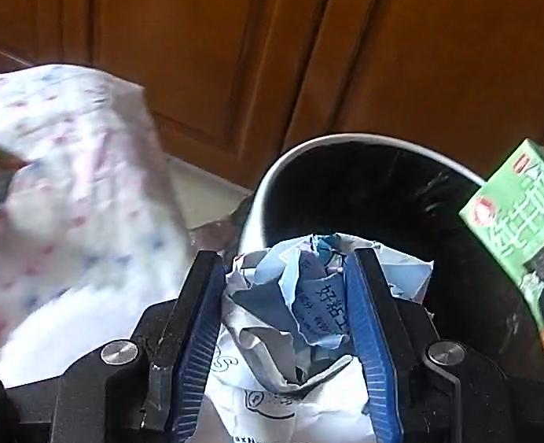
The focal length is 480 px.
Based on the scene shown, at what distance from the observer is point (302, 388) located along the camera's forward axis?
10.7cm

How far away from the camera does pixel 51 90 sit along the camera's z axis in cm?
30.7

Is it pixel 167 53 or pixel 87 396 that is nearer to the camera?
pixel 87 396

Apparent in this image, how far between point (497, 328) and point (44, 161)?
1.027 feet

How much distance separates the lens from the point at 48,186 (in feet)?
0.83

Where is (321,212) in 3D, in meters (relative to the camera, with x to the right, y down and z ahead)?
(0.032, -0.005, 0.317)

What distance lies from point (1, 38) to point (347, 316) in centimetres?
101.3

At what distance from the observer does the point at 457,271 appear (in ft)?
1.12

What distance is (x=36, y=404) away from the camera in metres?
0.07

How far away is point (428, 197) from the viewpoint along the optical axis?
12.97 inches

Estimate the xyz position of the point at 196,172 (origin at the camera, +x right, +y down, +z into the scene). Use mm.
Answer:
(-143, -90, 904)

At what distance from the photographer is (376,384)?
0.08 m

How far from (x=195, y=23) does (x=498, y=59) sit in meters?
0.44

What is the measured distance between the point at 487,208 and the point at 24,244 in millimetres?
237

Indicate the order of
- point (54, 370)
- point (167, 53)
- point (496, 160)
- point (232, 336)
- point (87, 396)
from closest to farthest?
point (87, 396) < point (232, 336) < point (54, 370) < point (496, 160) < point (167, 53)

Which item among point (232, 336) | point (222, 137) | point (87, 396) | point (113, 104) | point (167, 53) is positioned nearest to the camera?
point (87, 396)

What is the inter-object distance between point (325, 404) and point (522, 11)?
0.58 m

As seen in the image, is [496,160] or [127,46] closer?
[496,160]

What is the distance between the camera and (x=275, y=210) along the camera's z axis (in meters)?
0.25

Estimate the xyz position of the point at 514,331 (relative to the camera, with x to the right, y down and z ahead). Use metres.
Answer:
(0.160, 0.079, 0.291)

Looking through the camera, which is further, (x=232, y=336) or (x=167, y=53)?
(x=167, y=53)

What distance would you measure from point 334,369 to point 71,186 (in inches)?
8.03

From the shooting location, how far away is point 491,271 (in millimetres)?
316
